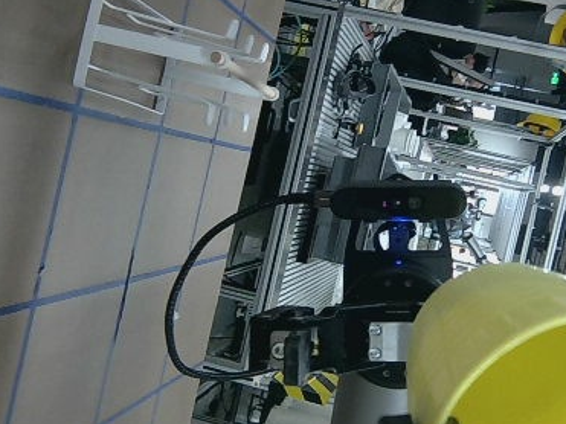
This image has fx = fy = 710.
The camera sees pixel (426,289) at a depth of 40.6 cm.
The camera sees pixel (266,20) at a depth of 146.3 cm.
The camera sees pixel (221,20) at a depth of 124.8 cm.
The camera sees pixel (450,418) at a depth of 14.9 cm.
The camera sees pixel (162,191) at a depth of 117.6 cm.
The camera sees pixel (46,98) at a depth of 82.0 cm.
